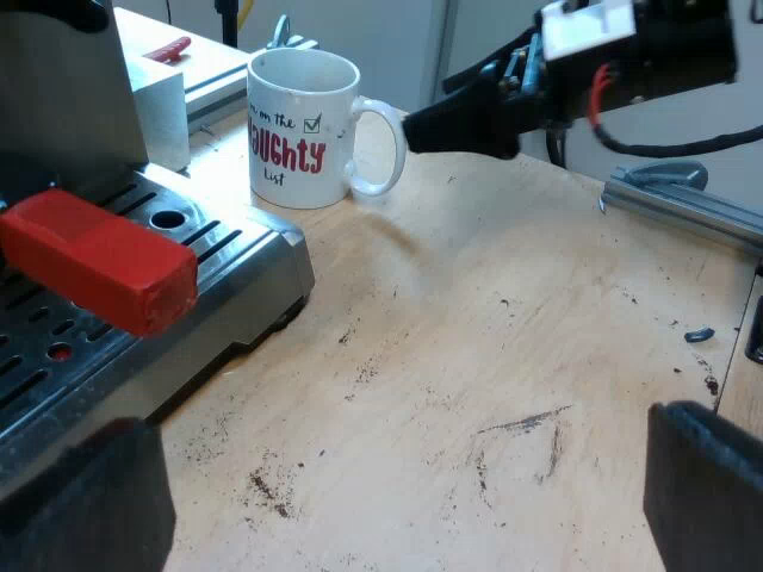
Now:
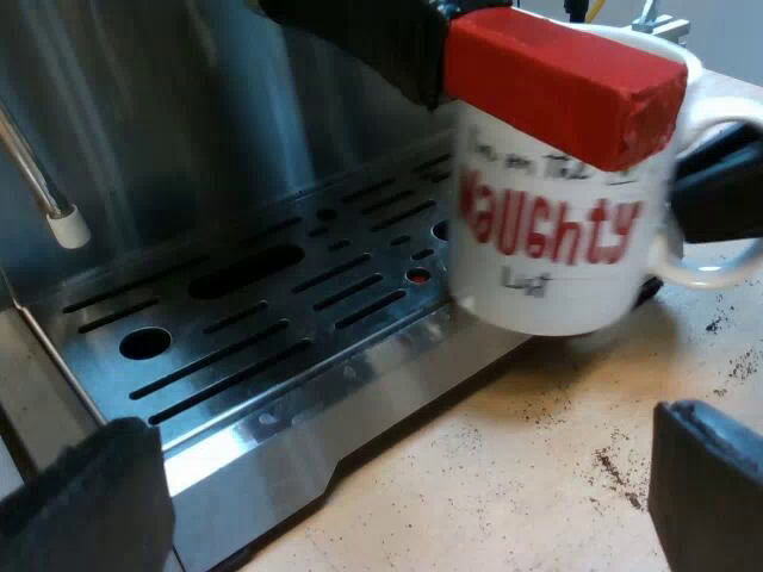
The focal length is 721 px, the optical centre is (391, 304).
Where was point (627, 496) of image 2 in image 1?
[276, 508]
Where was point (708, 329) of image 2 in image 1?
[340, 341]
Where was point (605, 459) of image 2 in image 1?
[257, 479]
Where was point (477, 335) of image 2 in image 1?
[126, 398]
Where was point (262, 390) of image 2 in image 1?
out of view
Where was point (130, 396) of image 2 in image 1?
out of view
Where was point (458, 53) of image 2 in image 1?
[9, 240]
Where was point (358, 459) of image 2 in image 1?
hidden
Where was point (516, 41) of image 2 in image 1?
[55, 235]
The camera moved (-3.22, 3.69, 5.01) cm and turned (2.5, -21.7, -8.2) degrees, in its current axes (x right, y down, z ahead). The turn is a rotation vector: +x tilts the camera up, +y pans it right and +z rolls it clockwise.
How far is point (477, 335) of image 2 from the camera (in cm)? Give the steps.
In image 1: (126, 398)
Lens distortion: small
With the camera's turn undone = (126, 398) rotated by (-2.5, 21.7, 8.2) degrees = (397, 406)
Parallax in x = 397 - 477 = -80 px
Pixels from centre = 397 - 391 = 6 px
Depth = (focal length * move right - pixels from centre * move ahead) / parallax = (721 * (-3.22) - 6 * 5.01) / (-80) = (-2321.62 - 30.06) / (-80) = -2351.68 / (-80) = 29.4 cm
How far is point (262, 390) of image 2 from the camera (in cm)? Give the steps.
In image 1: out of view, so can't triangulate
Estimated depth ~ 25.9 cm
